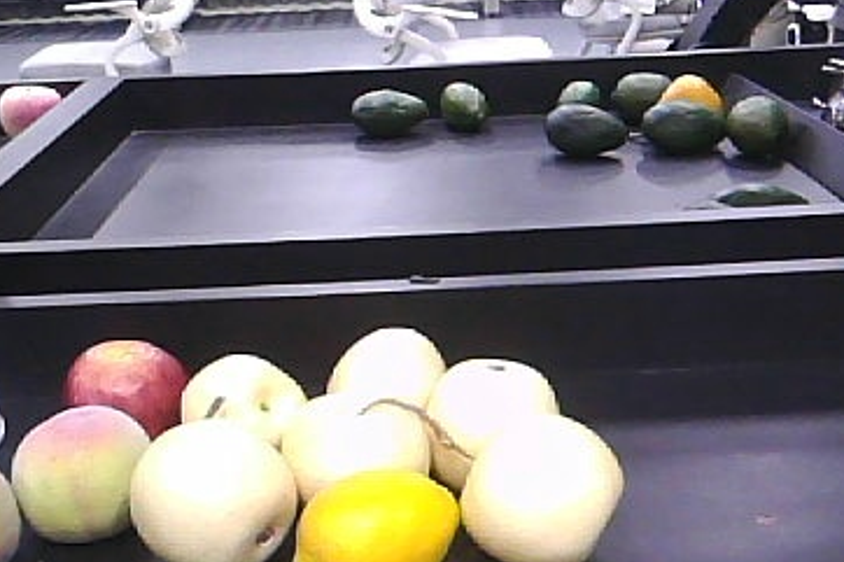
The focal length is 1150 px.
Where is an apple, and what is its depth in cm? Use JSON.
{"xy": [213, 488], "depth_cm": 58.7}
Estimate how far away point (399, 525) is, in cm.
57.1
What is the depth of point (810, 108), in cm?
155.0
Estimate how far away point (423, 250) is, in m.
0.910
